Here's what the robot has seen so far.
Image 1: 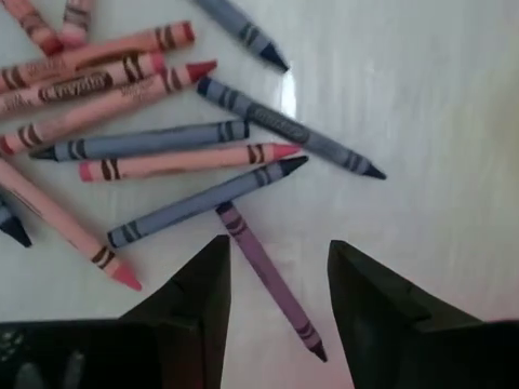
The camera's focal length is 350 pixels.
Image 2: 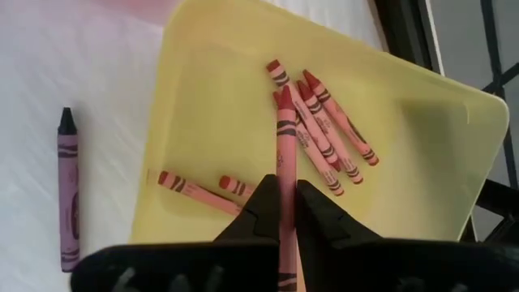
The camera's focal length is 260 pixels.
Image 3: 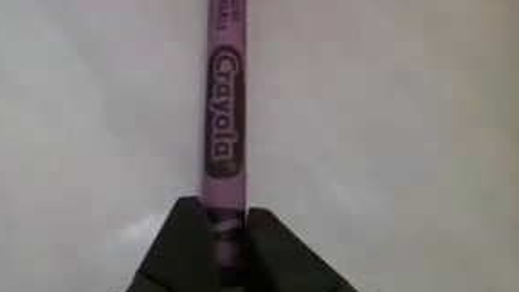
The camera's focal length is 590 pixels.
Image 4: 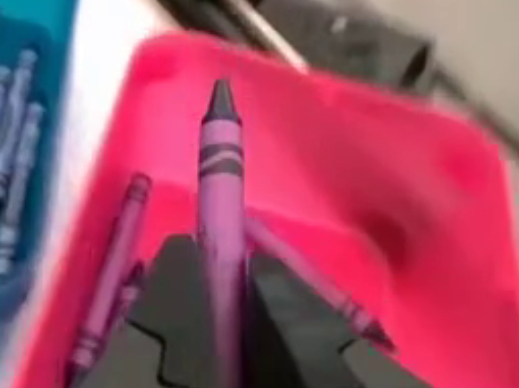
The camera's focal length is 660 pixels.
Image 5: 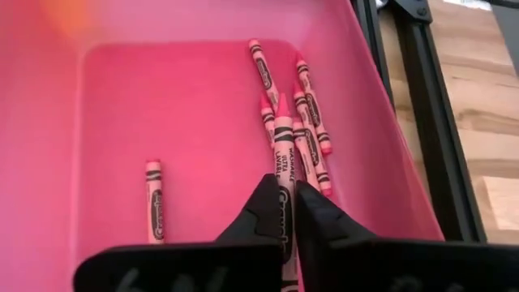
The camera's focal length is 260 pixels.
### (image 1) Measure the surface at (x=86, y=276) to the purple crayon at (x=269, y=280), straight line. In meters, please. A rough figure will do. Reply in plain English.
Between the surface at (x=86, y=276) and the purple crayon at (x=269, y=280), the distance is 0.07 meters.

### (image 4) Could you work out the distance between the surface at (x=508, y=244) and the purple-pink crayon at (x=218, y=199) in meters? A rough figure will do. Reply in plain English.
As the crow flies, the surface at (x=508, y=244) to the purple-pink crayon at (x=218, y=199) is 0.13 meters.

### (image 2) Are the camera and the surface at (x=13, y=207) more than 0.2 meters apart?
no

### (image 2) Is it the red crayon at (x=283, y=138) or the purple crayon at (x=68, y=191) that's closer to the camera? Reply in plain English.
Between the red crayon at (x=283, y=138) and the purple crayon at (x=68, y=191), the lens is nearest to the red crayon.

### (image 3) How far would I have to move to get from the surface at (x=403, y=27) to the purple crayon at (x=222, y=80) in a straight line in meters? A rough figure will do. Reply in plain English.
The actual distance between the surface at (x=403, y=27) and the purple crayon at (x=222, y=80) is close to 0.05 meters.

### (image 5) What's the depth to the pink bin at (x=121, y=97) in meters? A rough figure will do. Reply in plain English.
The camera is separated from the pink bin at (x=121, y=97) by 0.18 meters.

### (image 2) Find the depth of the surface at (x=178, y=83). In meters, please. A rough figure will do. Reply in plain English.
Along the camera's viewing axis, the surface at (x=178, y=83) is 0.14 meters out.

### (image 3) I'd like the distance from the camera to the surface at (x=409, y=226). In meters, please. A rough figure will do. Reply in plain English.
As far as I can tell, the surface at (x=409, y=226) is 0.12 meters from the camera.

